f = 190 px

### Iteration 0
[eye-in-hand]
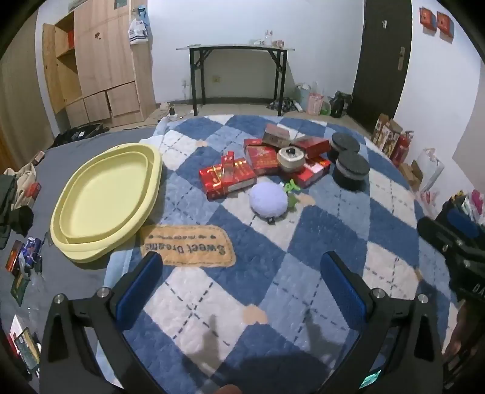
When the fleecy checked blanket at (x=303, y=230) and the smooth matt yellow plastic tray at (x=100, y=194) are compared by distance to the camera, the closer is the fleecy checked blanket.
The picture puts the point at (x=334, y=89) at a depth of 1807 millimeters.

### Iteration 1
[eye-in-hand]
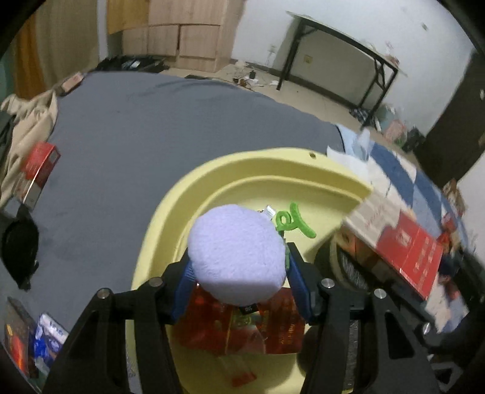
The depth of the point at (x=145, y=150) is 176 millimeters.
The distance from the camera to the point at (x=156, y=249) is 110 millimeters.

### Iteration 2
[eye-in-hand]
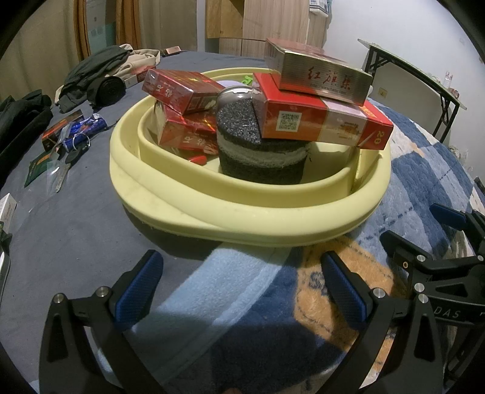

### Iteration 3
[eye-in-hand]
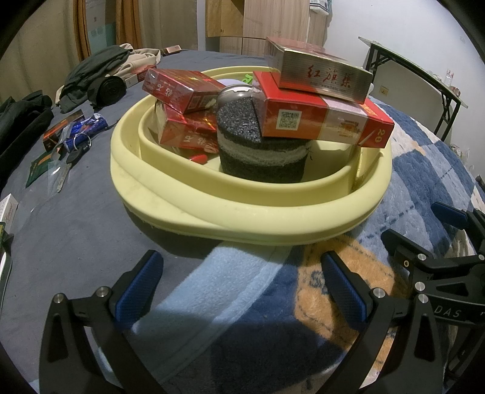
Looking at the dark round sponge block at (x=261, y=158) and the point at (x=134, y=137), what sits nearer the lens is the dark round sponge block at (x=261, y=158).
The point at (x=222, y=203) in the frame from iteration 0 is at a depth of 297 millimeters.
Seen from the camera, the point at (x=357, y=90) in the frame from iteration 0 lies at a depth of 1701 millimeters.
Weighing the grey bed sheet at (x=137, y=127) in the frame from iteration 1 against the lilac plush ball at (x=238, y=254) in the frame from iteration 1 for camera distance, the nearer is the lilac plush ball.
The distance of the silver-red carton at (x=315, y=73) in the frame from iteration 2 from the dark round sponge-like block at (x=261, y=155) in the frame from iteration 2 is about 54 millimeters.
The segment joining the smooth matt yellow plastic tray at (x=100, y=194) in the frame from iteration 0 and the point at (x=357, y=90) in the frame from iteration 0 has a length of 2625 millimeters.
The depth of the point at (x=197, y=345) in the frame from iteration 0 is 161 millimeters.
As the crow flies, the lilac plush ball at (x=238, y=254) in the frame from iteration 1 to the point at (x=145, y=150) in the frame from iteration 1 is 154 millimeters.
